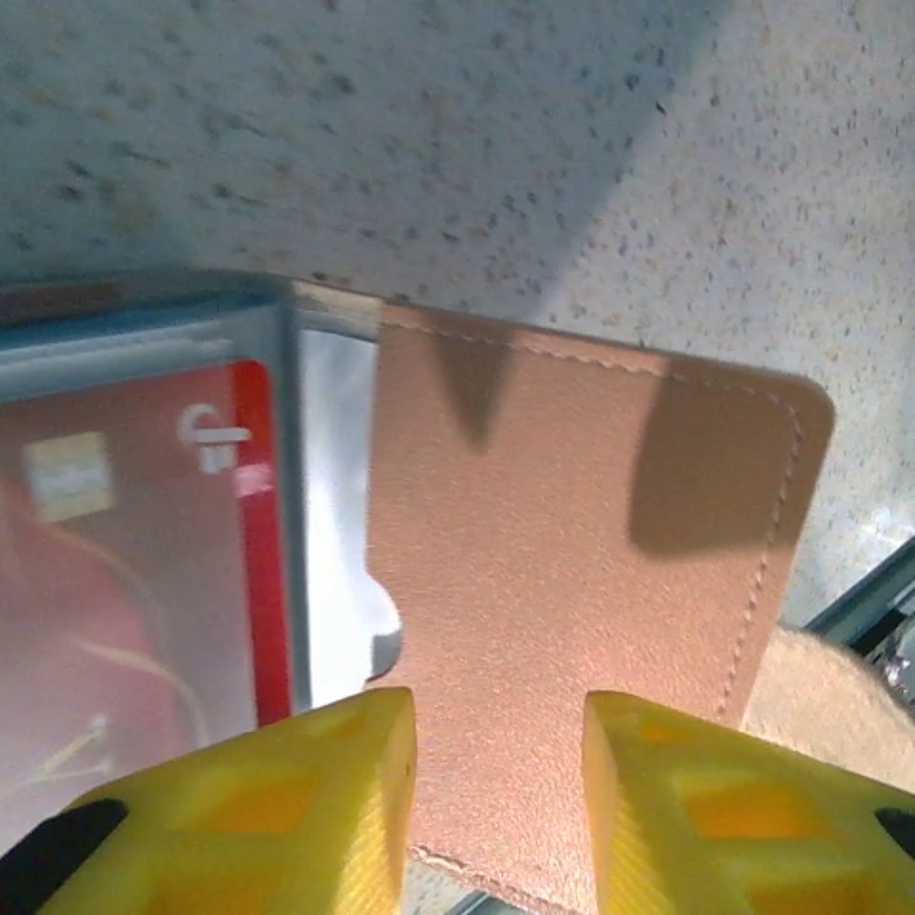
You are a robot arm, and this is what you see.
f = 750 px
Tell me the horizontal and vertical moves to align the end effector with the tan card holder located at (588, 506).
0.5 inches right, 0.9 inches up
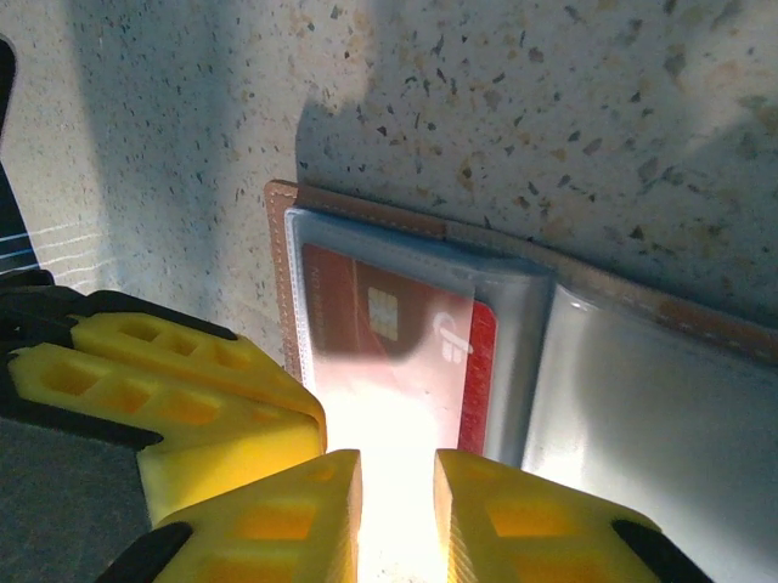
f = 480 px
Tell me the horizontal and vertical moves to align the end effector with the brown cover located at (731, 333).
1.9 inches right, 1.5 inches up
